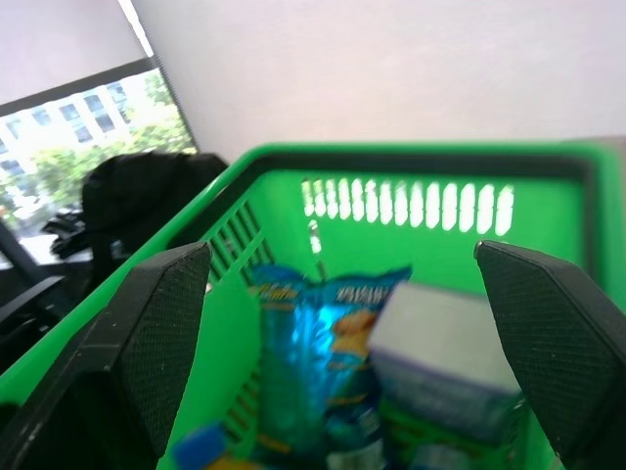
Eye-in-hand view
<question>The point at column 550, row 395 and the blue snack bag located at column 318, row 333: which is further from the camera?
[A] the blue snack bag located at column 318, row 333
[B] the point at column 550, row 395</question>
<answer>A</answer>
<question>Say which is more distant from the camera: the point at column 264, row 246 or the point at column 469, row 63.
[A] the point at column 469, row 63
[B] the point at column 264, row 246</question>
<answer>A</answer>
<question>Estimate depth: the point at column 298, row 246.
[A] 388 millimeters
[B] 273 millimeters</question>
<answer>A</answer>
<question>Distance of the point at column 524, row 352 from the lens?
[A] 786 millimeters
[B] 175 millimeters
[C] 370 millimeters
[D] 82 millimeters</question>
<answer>D</answer>
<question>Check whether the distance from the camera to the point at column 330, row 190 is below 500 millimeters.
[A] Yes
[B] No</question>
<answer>A</answer>
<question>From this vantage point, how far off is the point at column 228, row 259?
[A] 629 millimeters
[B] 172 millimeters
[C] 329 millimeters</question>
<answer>C</answer>
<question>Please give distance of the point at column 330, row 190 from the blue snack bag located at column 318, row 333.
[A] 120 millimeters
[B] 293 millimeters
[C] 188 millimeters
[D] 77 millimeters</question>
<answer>A</answer>
